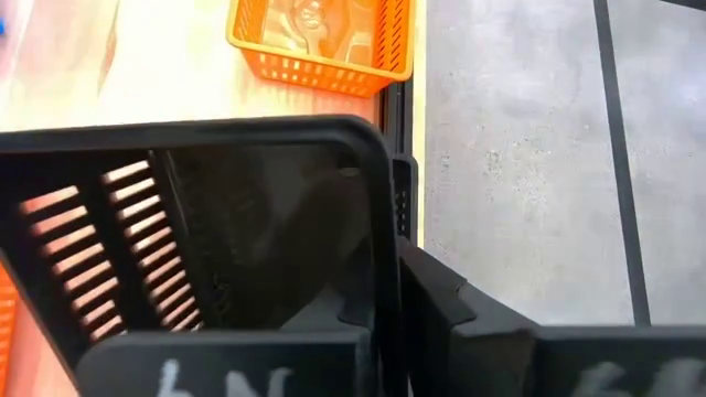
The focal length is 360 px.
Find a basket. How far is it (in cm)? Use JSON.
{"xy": [327, 44], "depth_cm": 27.6}
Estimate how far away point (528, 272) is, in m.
1.020
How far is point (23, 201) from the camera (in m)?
0.111
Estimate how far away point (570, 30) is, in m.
1.270
